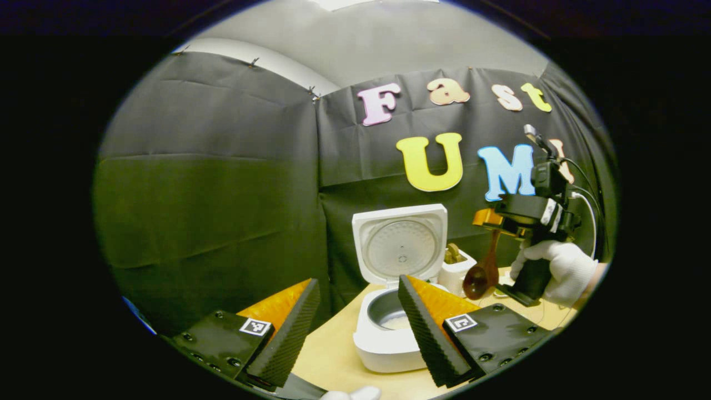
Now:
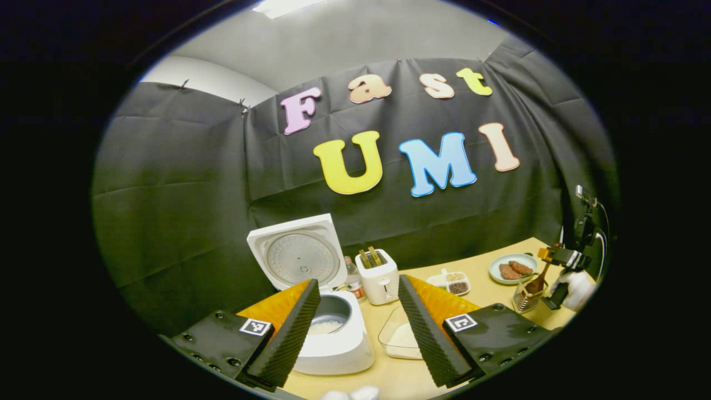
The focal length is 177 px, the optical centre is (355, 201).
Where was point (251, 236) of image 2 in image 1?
[358, 219]
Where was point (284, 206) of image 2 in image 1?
[358, 196]
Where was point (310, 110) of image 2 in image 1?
[390, 104]
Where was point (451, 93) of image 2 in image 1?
[520, 106]
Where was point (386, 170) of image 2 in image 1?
[465, 172]
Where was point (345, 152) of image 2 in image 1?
[428, 150]
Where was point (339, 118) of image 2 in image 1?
[421, 116]
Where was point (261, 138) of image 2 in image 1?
[337, 126]
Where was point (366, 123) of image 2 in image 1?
[447, 125]
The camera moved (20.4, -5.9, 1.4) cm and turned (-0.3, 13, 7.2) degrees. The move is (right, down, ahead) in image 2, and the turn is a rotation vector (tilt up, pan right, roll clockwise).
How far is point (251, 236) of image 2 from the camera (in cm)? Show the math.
Same point in image 1: (358, 219)
Lens distortion: too large to triangulate
Depth by eye ≈ 42.9 cm
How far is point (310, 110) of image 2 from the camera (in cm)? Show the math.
Same point in image 1: (390, 104)
Lens distortion: too large to triangulate
Depth by eye ≈ 95.6 cm
